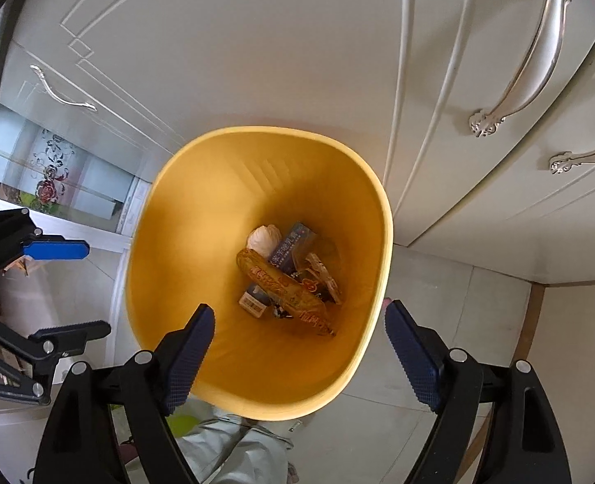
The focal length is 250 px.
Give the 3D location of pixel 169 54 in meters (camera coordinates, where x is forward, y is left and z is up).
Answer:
(0.125, 0.091, 0.133)

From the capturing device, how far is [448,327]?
516mm

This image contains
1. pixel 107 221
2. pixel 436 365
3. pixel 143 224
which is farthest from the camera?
pixel 107 221

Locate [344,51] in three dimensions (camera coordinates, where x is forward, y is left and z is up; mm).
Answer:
(102, -24, 98)

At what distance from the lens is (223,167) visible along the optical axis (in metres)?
0.239

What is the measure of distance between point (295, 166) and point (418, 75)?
15.0cm

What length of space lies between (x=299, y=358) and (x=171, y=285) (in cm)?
15.1

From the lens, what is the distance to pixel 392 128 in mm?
158

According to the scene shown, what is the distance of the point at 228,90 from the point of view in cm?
16.8

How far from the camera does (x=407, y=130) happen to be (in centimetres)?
15.2

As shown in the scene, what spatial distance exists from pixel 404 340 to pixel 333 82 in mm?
145

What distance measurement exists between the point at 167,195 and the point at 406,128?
0.683ft

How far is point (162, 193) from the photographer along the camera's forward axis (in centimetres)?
20.5

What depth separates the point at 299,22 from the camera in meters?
0.089

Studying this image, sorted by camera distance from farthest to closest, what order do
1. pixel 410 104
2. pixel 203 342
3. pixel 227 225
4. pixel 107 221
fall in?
1. pixel 107 221
2. pixel 227 225
3. pixel 410 104
4. pixel 203 342

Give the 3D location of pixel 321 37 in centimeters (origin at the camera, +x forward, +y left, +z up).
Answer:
(9.6, -1.2, 10.2)

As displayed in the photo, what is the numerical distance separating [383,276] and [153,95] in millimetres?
260

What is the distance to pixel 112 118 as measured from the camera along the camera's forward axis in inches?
10.14

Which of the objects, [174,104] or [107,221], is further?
[107,221]

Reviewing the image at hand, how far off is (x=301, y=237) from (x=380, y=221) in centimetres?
19.5

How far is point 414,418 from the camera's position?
0.497m

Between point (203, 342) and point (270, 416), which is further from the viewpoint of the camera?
point (270, 416)

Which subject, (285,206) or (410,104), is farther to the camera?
(285,206)
